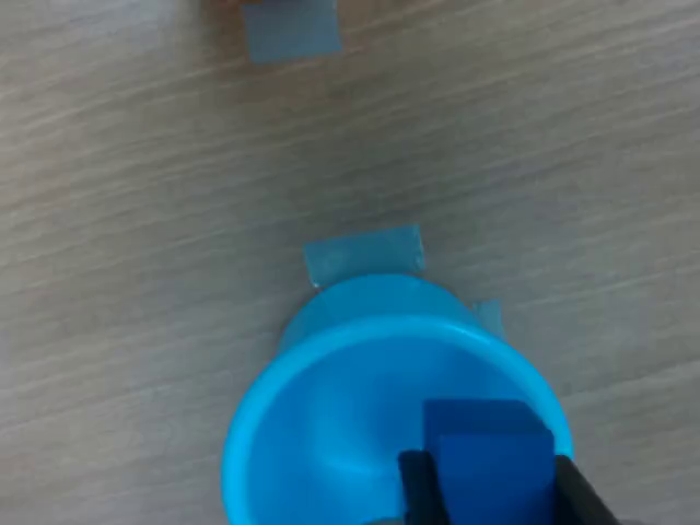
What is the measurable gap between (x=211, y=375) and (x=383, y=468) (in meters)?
0.077

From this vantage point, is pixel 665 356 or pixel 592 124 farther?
pixel 665 356

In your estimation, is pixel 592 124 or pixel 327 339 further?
pixel 592 124

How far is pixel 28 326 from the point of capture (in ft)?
0.837

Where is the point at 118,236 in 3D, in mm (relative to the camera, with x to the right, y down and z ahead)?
(-84, -10, 246)

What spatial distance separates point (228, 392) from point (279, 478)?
50mm

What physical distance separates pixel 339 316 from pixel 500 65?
10.7 centimetres

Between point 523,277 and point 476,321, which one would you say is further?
point 523,277

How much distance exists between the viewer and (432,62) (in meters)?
0.231

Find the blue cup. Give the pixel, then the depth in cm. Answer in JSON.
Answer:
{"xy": [258, 432], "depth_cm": 19.8}

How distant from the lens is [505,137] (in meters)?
0.238

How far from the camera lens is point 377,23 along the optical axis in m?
0.227

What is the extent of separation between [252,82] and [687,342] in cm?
19.1

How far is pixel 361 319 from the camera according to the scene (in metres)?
0.178

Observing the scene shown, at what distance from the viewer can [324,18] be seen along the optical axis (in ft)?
0.744

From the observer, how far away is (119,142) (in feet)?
0.778

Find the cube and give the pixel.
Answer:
[488,436]

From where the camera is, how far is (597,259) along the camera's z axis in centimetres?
25.1

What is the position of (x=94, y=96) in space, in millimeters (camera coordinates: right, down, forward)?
(-88, -58, 233)
